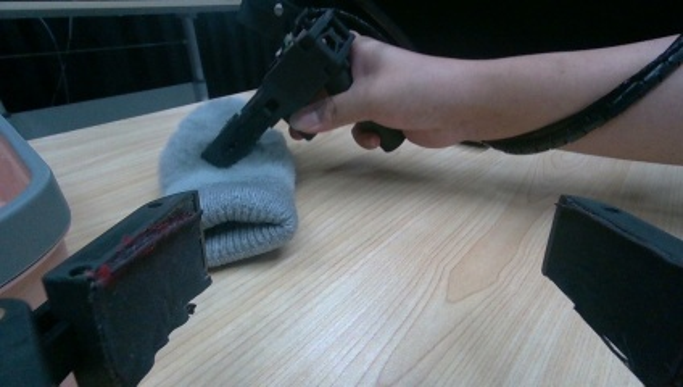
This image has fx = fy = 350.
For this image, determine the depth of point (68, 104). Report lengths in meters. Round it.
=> Around 1.42 meters.
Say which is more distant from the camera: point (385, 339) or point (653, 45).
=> Looks like point (653, 45).
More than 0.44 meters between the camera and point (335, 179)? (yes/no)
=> no
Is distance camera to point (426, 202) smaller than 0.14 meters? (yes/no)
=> no
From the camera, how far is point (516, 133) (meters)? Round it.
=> 0.24 meters, roughly.
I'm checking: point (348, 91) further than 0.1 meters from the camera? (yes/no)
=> yes
